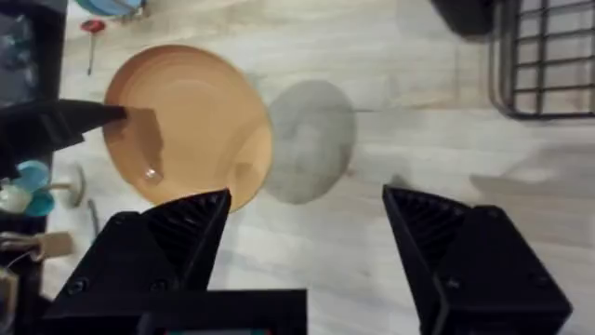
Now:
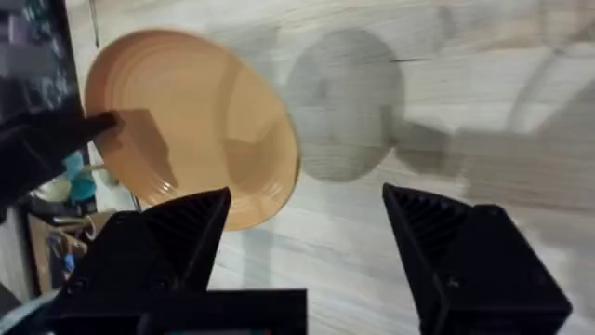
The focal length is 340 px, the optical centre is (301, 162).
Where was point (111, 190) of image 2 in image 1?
[67, 211]
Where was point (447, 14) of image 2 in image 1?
[394, 80]
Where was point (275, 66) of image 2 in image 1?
hidden
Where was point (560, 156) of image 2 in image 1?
[469, 190]
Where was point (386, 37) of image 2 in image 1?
[348, 92]
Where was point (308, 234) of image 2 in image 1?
[266, 255]
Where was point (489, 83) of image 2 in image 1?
[421, 132]
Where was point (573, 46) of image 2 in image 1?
[476, 111]
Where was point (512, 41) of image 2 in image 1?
[437, 103]
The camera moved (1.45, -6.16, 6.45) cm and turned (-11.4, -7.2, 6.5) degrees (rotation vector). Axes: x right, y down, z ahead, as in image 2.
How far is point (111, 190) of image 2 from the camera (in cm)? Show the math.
Match in image 1: (67, 211)
Lens distortion: small
With the camera's turn undone = (67, 211) rotated by (11.4, 7.2, -6.5) degrees = (131, 164)
Parallax in y = 164 - 190 = -26 px
Pixels from centre = 164 - 162 = 2 px
Depth = (focal length * move down - pixels from centre * move ahead) / parallax = (340 * (-6.16) - 2 * 6.45) / (-26) = (-2094.4 - 12.9) / (-26) = -2107.3 / (-26) = 81.1 cm
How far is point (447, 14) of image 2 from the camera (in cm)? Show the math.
Match in image 1: (394, 80)
Lens distortion: small
With the camera's turn undone = (394, 80) rotated by (11.4, 7.2, -6.5) degrees = (436, -16)
Parallax in y = -16 - 14 = -30 px
Pixels from centre = -16 - 162 = -178 px
Depth = (focal length * move down - pixels from centre * move ahead) / parallax = (340 * (-6.16) - (-178) * 6.45) / (-30) = (-2094.4 - (-1148.1)) / (-30) = -946.3 / (-30) = 31.5 cm
